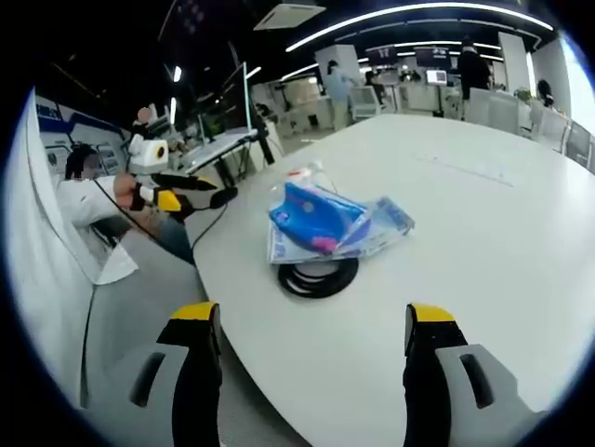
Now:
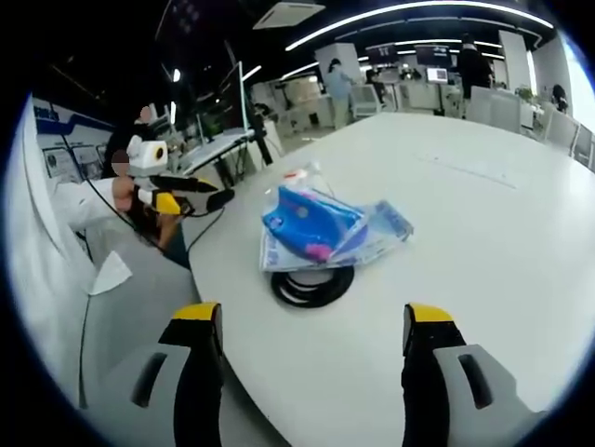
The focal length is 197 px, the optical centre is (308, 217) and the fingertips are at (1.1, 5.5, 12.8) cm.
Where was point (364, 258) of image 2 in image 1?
[368, 250]
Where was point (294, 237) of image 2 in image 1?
[300, 231]
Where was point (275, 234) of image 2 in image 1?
[282, 228]
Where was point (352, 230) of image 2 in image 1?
[357, 223]
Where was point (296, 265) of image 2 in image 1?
[302, 258]
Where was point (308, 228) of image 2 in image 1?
[314, 222]
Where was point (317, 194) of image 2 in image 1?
[321, 190]
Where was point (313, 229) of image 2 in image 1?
[319, 223]
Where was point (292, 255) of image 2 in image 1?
[298, 248]
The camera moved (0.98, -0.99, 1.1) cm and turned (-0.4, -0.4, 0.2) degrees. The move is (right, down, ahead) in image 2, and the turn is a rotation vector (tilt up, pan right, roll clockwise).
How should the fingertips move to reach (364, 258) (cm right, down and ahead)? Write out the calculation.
Same point in image 1: (368, 250)
Lens distortion: small
Without the rotation = (368, 250) rotated by (0.4, 0.4, -0.2) degrees = (370, 248)
Shift in y = 248 - 258 = -10 px
Pixels from centre = 248 - 217 = 31 px
Depth = (focal length · move down - pixels from centre · move ahead) / shift = (197 · (-0.99) - 31 · 1.1) / (-10) = (-195.03 - 34.1) / (-10) = -229.13 / (-10) = 22.9 cm
Right of the camera ≈ 6.9 cm
Down from the camera ≈ 5.0 cm
Offset = (right, down, depth) - fingertips = (6.9, 5.0, 22.9) - (1.1, 5.5, 12.8) = (5.8, -0.5, 10.1) cm
Would closing now pinch that exact spot? no
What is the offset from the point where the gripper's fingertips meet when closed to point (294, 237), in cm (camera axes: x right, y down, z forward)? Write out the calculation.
Same point in image 1: (300, 231)
Lens distortion: small
Without the rotation = (300, 231) rotated by (0.4, 0.4, -0.2) degrees = (301, 230)
Shift in x = 301 - 294 = 7 px, too small to triangulate
Depth by eye ≈ 27.1 cm
Right of the camera ≈ -2.0 cm
Down from the camera ≈ 2.9 cm
Offset = (right, down, depth) - fingertips = (-2.0, 2.9, 27.1) - (1.1, 5.5, 12.8) = (-3.1, -2.6, 14.3) cm
Would closing now pinch that exact spot? no
